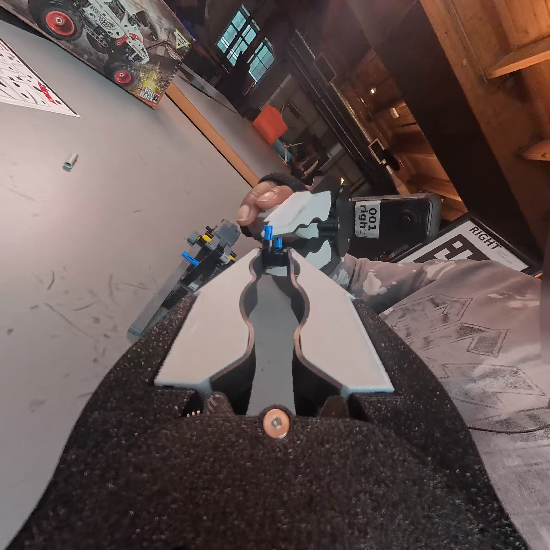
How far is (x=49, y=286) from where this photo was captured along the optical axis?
14.2 cm

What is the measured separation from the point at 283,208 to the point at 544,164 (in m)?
5.121

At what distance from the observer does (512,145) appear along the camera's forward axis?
3.203 meters

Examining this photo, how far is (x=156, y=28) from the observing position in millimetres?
365

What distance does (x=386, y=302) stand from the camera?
0.418m

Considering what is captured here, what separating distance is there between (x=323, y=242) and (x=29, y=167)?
0.799 ft

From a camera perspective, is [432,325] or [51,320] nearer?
[51,320]

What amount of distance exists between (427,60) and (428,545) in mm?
4437

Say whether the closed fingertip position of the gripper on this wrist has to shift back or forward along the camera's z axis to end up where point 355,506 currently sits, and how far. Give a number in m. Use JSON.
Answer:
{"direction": "back", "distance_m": 0.112}

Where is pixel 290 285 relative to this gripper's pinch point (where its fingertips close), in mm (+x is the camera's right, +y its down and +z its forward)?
(27, 32, 247)

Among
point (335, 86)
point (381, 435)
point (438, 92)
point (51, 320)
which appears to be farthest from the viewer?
point (335, 86)

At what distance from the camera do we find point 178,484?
43 millimetres

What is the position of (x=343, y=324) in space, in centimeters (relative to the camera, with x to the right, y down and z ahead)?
(2.4, 1.8, 8.3)

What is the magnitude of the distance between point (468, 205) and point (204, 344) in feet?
16.274

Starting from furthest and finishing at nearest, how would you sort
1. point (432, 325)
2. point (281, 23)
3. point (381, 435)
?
point (281, 23) → point (432, 325) → point (381, 435)

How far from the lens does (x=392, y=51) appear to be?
298.3 cm

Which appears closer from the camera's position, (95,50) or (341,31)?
(95,50)

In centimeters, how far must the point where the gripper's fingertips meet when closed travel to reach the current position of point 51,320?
13.6

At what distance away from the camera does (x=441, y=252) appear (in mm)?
723

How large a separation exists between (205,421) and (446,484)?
1.93 inches

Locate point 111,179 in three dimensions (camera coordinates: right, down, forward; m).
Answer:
(-0.173, -0.100, 0.243)

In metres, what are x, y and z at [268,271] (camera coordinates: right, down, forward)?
(-0.004, -0.002, 0.155)

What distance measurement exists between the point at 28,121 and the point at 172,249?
161 millimetres

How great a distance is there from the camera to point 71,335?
5.32 inches

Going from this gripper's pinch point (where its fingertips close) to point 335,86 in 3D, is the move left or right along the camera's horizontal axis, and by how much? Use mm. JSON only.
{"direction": "right", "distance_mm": 1301}

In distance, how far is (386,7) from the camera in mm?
2861

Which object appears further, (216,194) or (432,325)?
(216,194)
